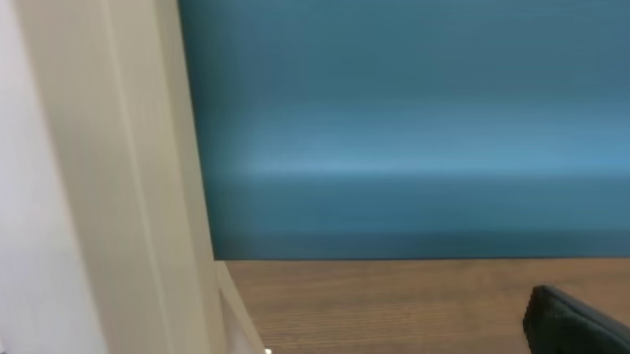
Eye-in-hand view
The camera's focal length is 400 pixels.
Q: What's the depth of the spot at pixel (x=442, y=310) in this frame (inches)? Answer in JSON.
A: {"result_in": 12.4}
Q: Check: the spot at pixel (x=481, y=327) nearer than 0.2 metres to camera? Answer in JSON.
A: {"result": true}
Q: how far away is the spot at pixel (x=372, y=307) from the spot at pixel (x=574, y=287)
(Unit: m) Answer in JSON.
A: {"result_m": 0.170}
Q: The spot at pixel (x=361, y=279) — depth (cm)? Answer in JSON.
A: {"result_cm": 35.1}
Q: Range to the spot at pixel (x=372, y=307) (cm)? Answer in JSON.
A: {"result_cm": 32.5}
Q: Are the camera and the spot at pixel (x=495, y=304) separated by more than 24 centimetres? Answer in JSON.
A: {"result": true}
